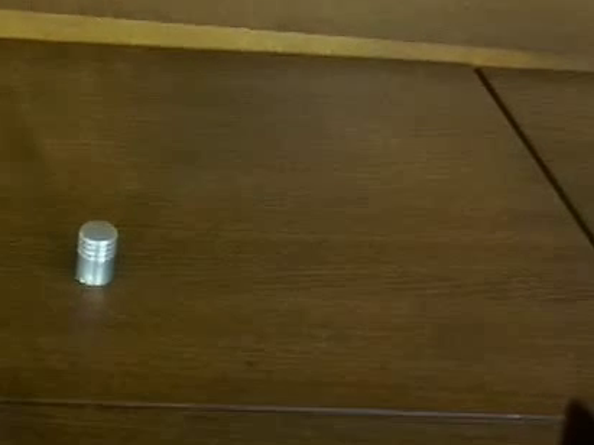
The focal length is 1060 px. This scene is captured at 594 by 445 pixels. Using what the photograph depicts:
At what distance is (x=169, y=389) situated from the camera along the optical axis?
0.295 m

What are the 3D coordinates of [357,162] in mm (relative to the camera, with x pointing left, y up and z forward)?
(-21, 22, 421)

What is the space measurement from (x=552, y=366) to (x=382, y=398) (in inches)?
2.29

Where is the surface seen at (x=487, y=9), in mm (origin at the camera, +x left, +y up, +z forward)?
(-87, 100, 547)

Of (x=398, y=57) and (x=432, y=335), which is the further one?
(x=398, y=57)

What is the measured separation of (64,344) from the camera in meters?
0.301

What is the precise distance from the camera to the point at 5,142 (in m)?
0.387

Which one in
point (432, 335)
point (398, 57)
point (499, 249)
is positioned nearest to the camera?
point (432, 335)

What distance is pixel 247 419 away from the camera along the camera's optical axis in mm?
292

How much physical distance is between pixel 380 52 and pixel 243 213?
15.1 centimetres

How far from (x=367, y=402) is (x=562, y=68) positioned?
0.262 m

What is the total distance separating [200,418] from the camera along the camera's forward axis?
0.287m

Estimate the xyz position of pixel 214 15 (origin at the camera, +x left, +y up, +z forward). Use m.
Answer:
(0.038, 0.092, 0.484)

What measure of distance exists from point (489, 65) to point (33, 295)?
0.884ft

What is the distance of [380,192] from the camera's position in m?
0.405

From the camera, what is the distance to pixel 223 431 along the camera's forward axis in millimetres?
286

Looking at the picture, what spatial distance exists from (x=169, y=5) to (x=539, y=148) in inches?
6.64

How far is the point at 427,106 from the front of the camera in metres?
0.470

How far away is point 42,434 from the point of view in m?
0.271

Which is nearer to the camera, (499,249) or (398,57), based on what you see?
(499,249)

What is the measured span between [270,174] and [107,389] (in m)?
0.136

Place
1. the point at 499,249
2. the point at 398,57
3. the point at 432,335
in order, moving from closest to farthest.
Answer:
the point at 432,335 < the point at 499,249 < the point at 398,57
